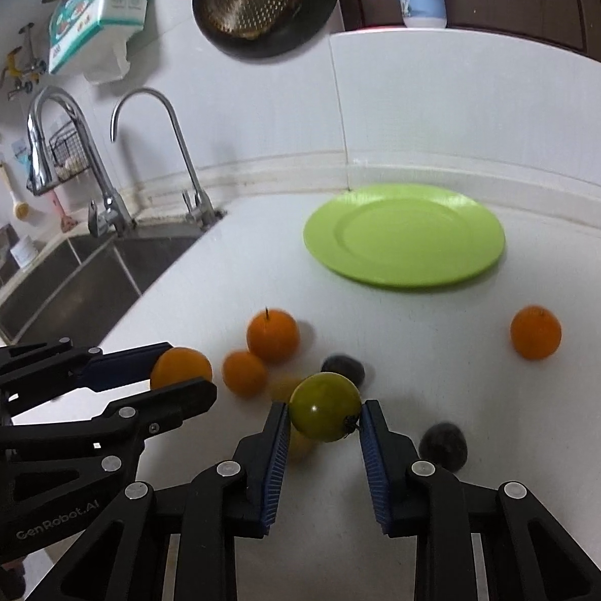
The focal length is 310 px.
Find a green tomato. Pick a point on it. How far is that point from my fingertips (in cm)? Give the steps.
Where the fingertips would meet: pixel (327, 411), depth ≈ 12.9 cm
Green tomato: pixel (325, 407), depth ≈ 10.8 cm
Ahead = object depth − fingertip depth = 10.8 − 12.9 = -2.1 cm
Right of the fingertips ≈ -0.1 cm
Down from the fingertips ≈ -0.8 cm
Total distance = √(ahead² + right² + down²) = √((-2.1)² + (-0.1)² + (-0.8)²) = 2.2 cm
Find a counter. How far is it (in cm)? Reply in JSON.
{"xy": [574, 459], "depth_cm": 13.8}
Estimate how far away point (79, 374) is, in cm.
11.6
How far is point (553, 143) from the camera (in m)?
0.273
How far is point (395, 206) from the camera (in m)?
0.367
